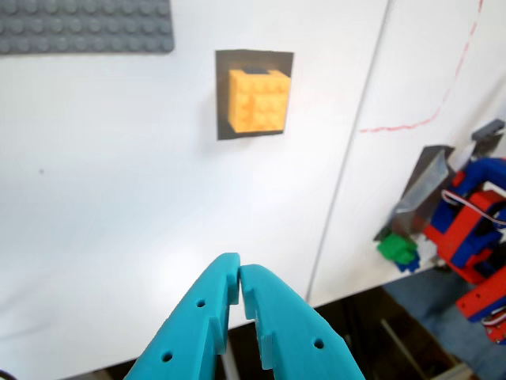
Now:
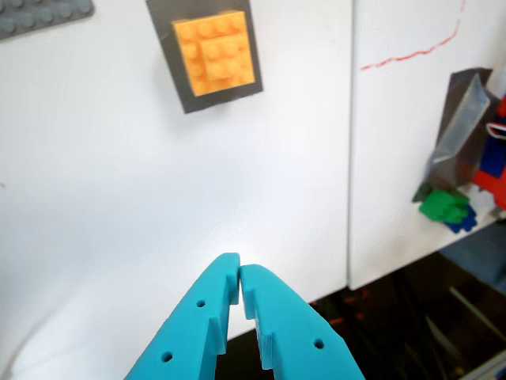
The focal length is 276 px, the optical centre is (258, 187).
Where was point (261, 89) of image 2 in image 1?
[281, 132]
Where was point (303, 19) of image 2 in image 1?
[327, 87]
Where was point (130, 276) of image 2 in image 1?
[125, 269]
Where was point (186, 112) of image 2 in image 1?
[218, 139]
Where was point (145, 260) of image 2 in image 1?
[143, 256]
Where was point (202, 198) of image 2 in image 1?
[209, 210]
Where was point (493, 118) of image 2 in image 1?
[448, 186]
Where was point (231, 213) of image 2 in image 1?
[229, 226]
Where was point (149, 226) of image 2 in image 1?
[157, 226]
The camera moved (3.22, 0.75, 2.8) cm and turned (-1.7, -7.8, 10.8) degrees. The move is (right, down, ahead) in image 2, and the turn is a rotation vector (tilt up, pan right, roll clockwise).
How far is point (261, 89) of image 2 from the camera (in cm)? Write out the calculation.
Match in image 1: (281, 132)
Lens distortion: small
Without the rotation = (281, 132) rotated by (1.7, 7.8, -10.8) degrees = (308, 115)
Disparity in x = 308 - 261 = 47 px
Pixels from centre = 308 - 258 = 50 px
Depth = (focal length * move right - pixels from centre * move ahead) / disparity = (276 * 3.22 - 50 * 2.8) / 47 = (888.72 - 140) / 47 = 748.72 / 47 = 15.9 cm
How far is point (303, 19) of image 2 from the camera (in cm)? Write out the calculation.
Match in image 1: (327, 87)
Lens distortion: small
Without the rotation = (327, 87) rotated by (1.7, 7.8, -10.8) degrees = (347, 58)
Disparity in x = 347 - 303 = 44 px
Pixels from centre = 347 - 258 = 89 px
Depth = (focal length * move right - pixels from centre * move ahead) / disparity = (276 * 3.22 - 89 * 2.8) / 44 = (888.72 - 249.2) / 44 = 639.52 / 44 = 14.5 cm
